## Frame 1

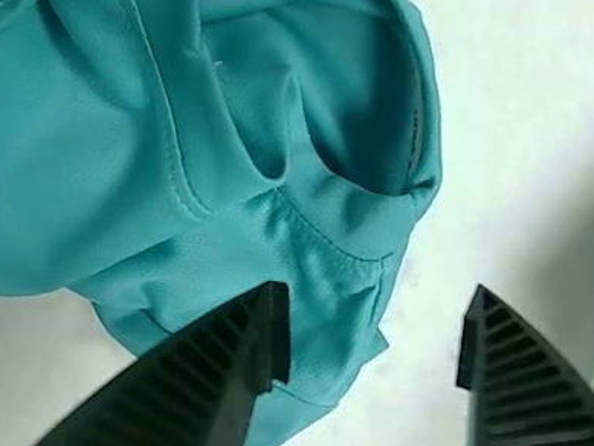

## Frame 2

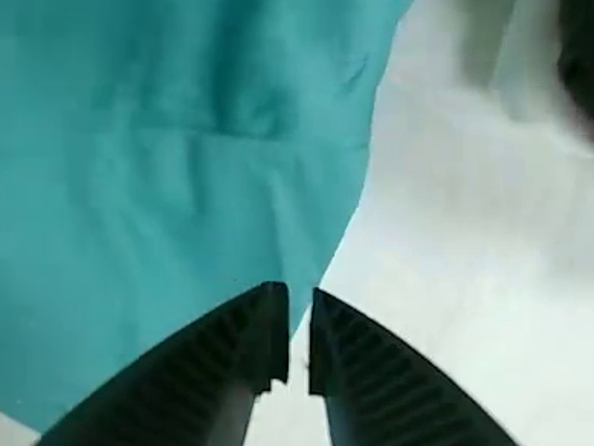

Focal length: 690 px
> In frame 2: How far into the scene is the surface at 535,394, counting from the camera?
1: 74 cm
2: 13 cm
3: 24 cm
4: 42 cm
3: 24 cm
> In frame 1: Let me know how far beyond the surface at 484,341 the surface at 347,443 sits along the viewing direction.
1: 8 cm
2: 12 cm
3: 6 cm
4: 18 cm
2: 12 cm
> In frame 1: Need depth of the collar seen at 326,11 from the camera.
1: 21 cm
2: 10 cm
1: 21 cm
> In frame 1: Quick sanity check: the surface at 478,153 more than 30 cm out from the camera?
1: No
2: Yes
1: No
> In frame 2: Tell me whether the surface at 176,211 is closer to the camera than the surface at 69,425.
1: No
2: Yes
1: No
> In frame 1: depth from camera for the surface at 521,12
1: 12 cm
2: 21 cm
2: 21 cm
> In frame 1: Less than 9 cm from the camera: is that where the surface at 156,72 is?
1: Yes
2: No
2: No
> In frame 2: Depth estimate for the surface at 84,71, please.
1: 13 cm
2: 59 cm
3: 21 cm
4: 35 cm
3: 21 cm
